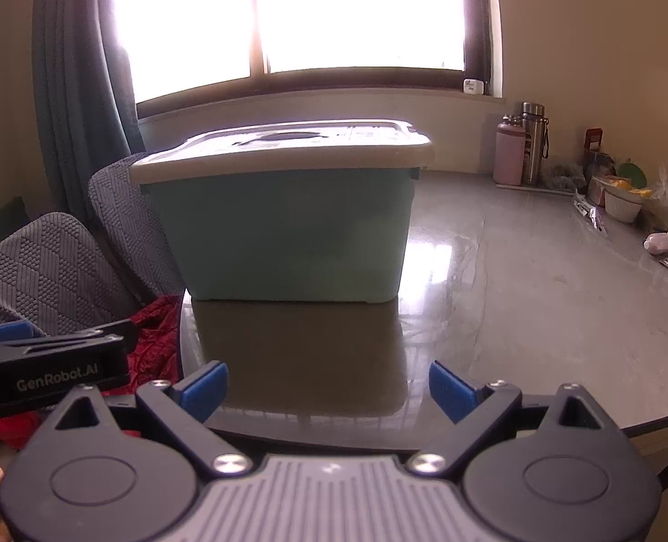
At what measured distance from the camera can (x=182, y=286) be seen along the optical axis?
0.846m

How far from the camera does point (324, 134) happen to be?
36.3 cm

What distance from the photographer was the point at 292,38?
901 millimetres

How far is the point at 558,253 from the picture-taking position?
1.517 feet

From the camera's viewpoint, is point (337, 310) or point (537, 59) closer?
point (337, 310)

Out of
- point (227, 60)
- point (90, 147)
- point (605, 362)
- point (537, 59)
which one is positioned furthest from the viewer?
point (227, 60)

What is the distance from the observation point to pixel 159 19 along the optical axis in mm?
855

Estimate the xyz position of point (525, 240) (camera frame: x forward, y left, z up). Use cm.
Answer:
(50.4, -32.0, 5.5)

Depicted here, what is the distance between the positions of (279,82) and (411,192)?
2.833 ft

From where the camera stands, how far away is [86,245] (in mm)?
623

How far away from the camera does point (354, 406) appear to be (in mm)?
257

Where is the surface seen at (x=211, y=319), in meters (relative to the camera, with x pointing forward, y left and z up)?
(0.366, 0.139, -0.054)

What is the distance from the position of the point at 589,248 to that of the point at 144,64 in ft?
4.772

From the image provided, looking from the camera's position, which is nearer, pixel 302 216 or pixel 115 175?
pixel 302 216

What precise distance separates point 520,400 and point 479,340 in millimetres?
258

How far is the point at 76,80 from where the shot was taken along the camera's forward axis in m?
0.680

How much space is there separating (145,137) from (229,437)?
1.071m

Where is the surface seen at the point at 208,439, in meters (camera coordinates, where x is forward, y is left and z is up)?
(0.061, 0.026, -0.035)

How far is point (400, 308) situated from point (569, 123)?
856 millimetres

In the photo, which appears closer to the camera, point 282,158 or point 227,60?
point 282,158

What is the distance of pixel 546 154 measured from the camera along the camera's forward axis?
77.0 cm

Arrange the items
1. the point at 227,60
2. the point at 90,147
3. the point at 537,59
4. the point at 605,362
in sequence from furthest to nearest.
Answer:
the point at 227,60 → the point at 90,147 → the point at 537,59 → the point at 605,362

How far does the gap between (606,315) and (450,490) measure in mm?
427
